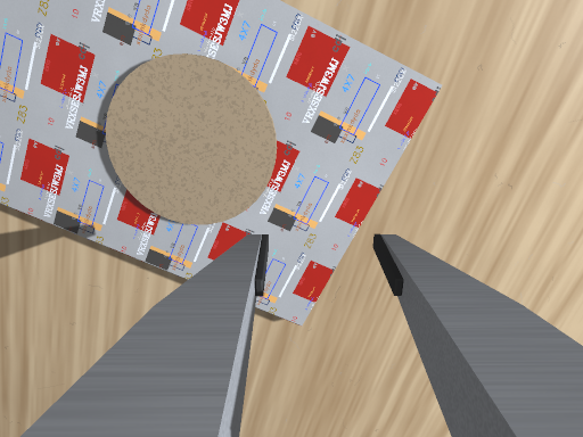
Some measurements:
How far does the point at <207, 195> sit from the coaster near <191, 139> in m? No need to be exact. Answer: 0.03 m
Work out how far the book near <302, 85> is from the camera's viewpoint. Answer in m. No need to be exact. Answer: 0.20 m
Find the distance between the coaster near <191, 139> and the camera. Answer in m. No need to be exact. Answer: 0.20 m
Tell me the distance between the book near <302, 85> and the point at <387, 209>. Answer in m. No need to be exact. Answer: 0.09 m
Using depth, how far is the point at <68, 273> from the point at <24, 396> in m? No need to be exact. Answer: 0.12 m
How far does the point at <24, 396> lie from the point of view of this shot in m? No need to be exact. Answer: 0.30 m
